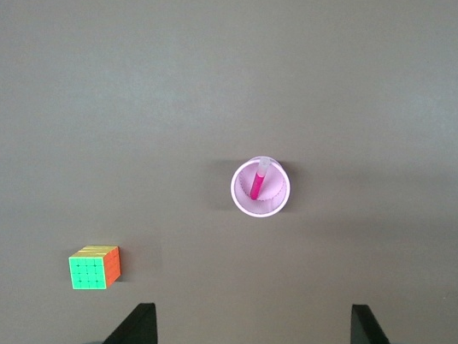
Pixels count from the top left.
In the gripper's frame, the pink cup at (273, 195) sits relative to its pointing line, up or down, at 3 cm up.
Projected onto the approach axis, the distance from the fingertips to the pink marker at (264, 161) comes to 33 cm.
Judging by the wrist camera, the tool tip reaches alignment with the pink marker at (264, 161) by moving up.
